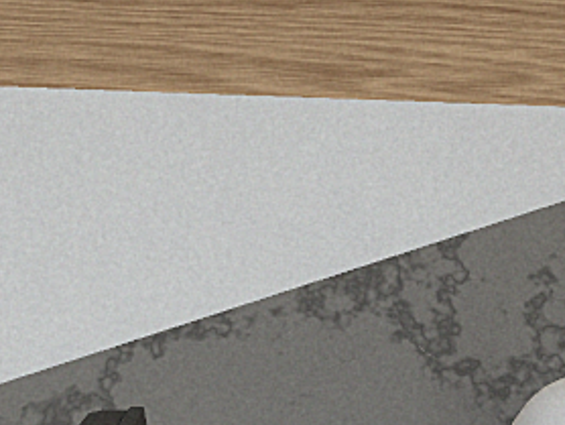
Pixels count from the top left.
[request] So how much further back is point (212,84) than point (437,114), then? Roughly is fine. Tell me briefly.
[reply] 80 centimeters, approximately.
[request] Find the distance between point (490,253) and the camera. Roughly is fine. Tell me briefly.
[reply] 38 centimeters.
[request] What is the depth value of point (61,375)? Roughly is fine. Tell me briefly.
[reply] It's about 35 centimeters away.
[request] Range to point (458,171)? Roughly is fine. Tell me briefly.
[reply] Roughly 40 centimeters from the viewpoint.
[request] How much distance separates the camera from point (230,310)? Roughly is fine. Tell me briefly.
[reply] I'd estimate 36 centimeters.
